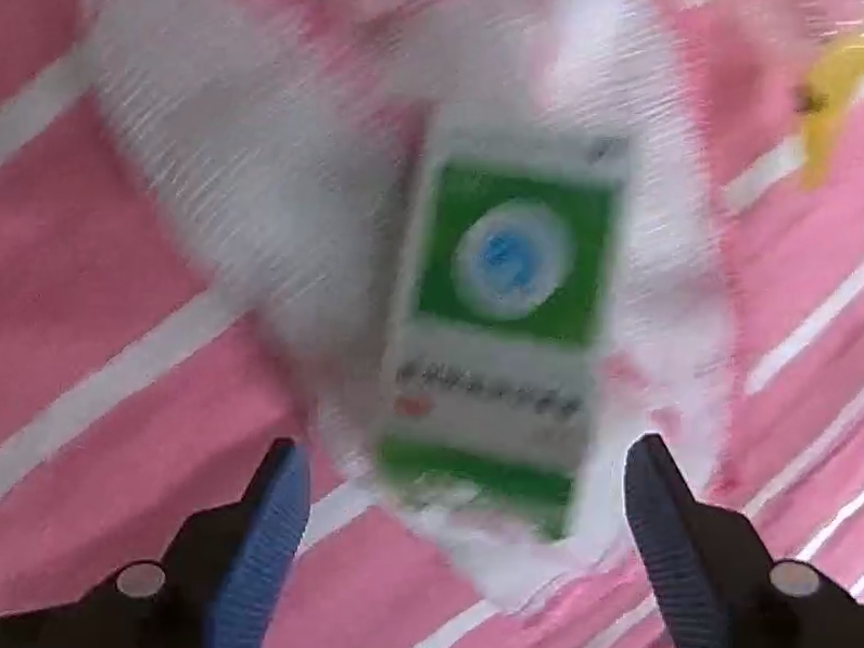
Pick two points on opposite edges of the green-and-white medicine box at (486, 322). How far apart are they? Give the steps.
Actual span ≈ 5.1 cm
Endpoints: (393, 309), (602, 339)
Span in the image = sqrt((602 - 393)^2 + (339 - 309)^2) = 211 px
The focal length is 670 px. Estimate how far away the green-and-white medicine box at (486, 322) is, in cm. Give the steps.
Depth = focal length * actual span / span in the image = 670 * 5.1 / 211 = 16.2 cm
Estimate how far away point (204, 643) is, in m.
0.065
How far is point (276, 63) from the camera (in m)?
0.152
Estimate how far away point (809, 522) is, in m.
0.282
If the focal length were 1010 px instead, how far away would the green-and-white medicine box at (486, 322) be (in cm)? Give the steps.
Depth = focal length * actual span / span in the image = 1010 * 5.1 / 211 = 24.4 cm
